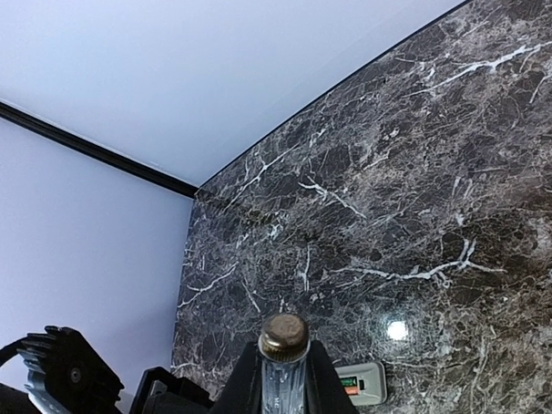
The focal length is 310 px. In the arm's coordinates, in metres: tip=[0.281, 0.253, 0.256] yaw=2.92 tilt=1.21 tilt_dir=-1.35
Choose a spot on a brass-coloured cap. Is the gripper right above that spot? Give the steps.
Brass-coloured cap: at (284, 340)
Going straight down, the gripper lands at: (480, 343)
Error right in the image ≈ 0.018 m, ignoring height (the point only appears left of the landing spot because of the viewpoint)
Error up in the image ≈ 0.003 m
Image right, in the arm's axes = (cos(yaw), sin(yaw)) = (cos(2.92), sin(2.92)) = (-0.976, 0.220)
Image up, in the arm's axes = (-sin(yaw), cos(yaw)) = (-0.220, -0.976)
Move = error right · image right + error up · image up = 0.018 · (-0.976, 0.220) + 0.003 · (-0.220, -0.976) = (-0.018, 0.001) m
Target = tip + move = (0.281, 0.253) + (-0.018, 0.001) = (0.263, 0.254) m
Length of the move = √((-0.018)² + 0.001²) = 0.018 m
Lined up (within 0.02 m)? 0.018 < 0.02, so yes
